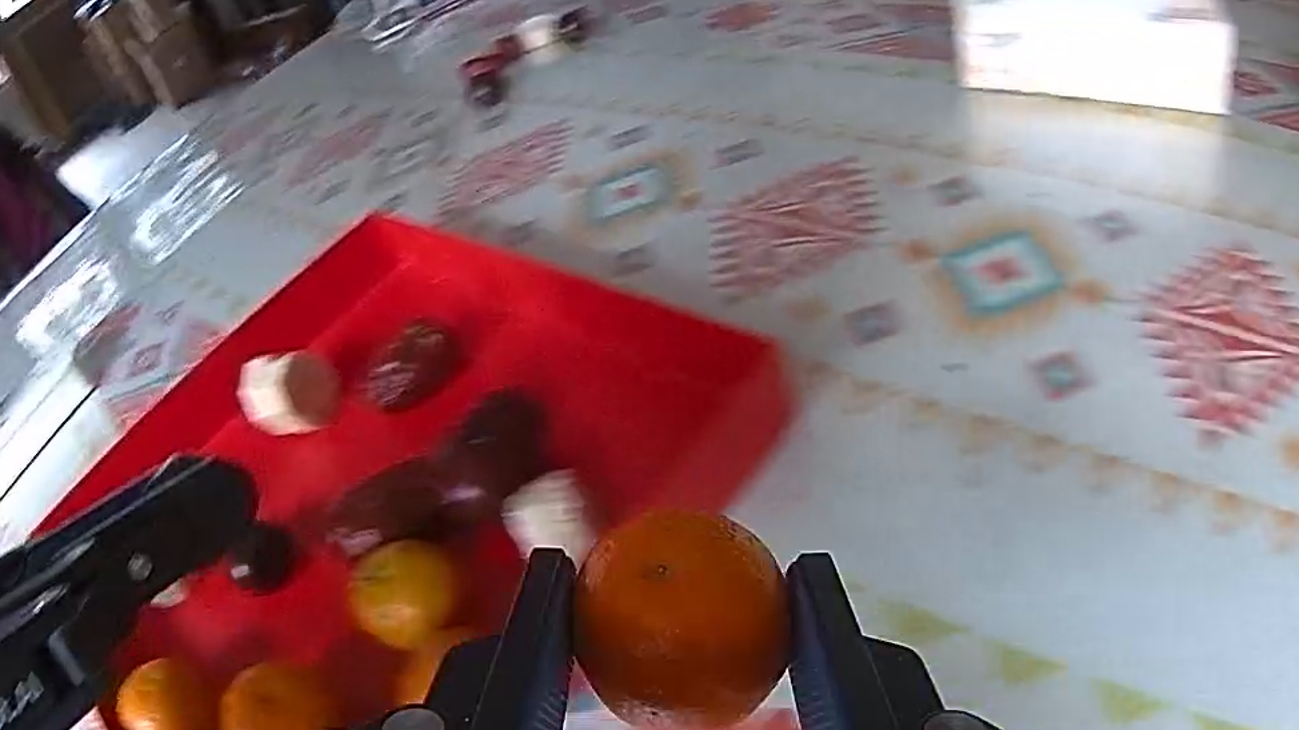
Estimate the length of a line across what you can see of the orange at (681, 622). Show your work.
Actual size ≈ 3.0 cm
Endpoints: (681, 511), (681, 725)
Size in the image = 725 − 511 = 214 px
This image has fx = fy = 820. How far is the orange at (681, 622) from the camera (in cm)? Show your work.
Distance = focal length × actual size ÷ size in the image = 820 × 3.0 ÷ 214 = 11.5 cm
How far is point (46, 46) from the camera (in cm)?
359.5
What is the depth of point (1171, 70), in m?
0.33
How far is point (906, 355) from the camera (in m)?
0.28
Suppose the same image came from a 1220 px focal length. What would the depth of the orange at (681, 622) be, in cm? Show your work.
Distance = focal length × actual size ÷ size in the image = 1220 × 3.0 ÷ 214 = 17.1 cm
